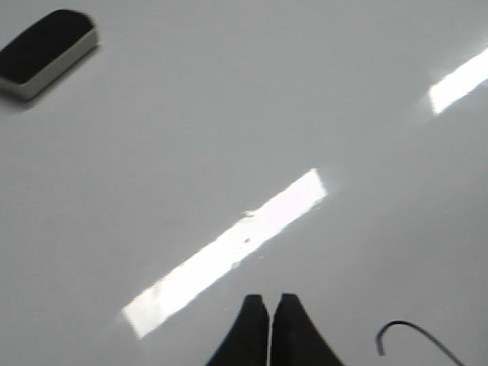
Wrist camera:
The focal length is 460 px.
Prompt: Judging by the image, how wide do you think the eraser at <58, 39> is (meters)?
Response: 0.059 m

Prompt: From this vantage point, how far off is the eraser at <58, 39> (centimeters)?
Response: 46.2 cm

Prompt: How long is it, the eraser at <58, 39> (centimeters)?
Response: 11.8 cm

